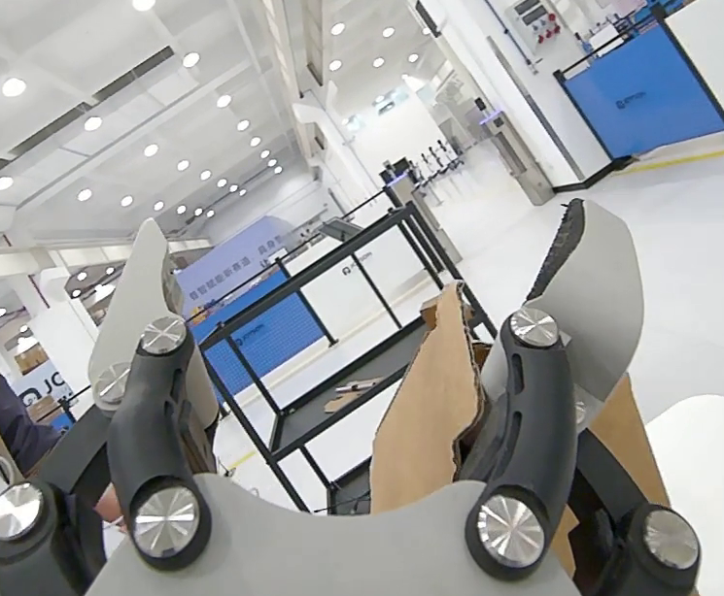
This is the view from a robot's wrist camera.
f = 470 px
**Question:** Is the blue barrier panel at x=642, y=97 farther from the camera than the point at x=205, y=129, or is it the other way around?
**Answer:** The point at x=205, y=129

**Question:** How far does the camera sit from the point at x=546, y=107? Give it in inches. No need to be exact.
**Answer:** 138 in

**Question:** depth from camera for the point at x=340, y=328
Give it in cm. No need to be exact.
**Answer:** 452 cm

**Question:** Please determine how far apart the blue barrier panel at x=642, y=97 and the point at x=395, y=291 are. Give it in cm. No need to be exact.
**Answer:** 269 cm

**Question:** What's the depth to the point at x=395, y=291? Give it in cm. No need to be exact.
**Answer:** 454 cm

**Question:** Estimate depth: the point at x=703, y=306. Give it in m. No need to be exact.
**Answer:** 1.96 m

